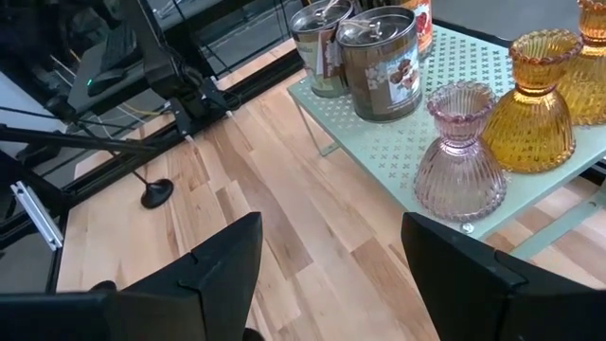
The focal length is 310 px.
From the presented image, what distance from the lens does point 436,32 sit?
40.8 centimetres

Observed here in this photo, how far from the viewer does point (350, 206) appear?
44.0cm

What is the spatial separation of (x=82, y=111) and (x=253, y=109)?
59.6 cm

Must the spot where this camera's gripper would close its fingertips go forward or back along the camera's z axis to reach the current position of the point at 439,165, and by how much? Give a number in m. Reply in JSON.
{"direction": "forward", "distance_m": 0.113}

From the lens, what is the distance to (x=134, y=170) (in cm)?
69.4

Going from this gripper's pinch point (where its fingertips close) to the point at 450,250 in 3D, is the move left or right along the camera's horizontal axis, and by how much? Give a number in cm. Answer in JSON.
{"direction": "right", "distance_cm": 2.5}

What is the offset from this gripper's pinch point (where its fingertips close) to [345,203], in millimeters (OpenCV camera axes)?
(42, 29, 337)

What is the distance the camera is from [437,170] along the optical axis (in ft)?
0.738

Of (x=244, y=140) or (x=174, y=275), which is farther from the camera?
(x=244, y=140)

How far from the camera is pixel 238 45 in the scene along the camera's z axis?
3196mm

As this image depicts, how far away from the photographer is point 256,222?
3.77 inches

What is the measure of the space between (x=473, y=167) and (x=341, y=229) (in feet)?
0.773

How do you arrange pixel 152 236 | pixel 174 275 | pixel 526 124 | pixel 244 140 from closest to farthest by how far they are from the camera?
pixel 174 275, pixel 526 124, pixel 152 236, pixel 244 140

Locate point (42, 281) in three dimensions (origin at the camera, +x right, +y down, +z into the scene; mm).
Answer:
(-485, 203, 552)

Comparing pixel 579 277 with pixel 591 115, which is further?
pixel 579 277

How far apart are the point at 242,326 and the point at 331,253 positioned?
0.328m

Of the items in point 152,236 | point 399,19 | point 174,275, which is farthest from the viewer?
point 152,236

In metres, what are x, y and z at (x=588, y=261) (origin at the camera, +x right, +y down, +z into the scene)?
(0.277, 0.091, 0.301)

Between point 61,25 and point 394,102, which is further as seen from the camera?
point 61,25

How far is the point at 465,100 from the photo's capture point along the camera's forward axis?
19.3 cm

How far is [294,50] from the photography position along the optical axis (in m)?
0.787

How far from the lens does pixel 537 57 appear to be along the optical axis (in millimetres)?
202

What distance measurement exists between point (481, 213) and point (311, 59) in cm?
24.1

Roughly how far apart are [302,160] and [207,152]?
230 mm

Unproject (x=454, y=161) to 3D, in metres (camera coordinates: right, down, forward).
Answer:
(0.101, -0.006, 0.213)

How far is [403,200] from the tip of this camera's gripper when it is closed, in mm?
166

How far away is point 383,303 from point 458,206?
6.68 inches
